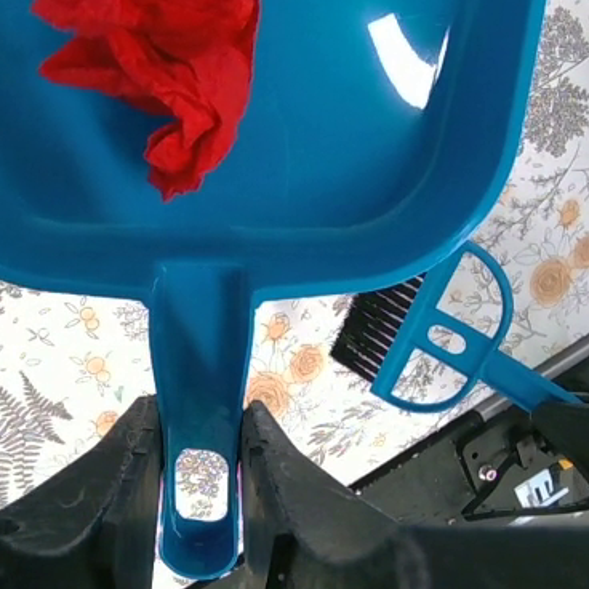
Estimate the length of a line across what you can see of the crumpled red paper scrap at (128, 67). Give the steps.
Real size: about 4.1 cm
Edge pixels: (42, 65), (251, 71)
Apparent size = sqrt((251 - 42)^2 + (71 - 65)^2) = 209 px
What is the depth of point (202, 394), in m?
0.130
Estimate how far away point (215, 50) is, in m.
0.110
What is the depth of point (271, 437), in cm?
11.0
